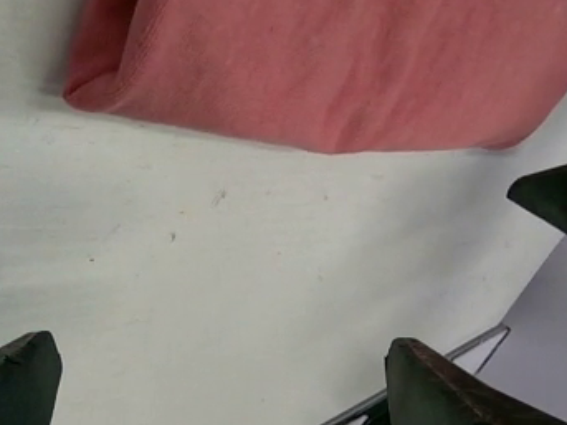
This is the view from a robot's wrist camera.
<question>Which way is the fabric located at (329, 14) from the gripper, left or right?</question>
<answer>right</answer>
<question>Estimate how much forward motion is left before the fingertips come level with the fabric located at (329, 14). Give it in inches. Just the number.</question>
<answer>2.8</answer>
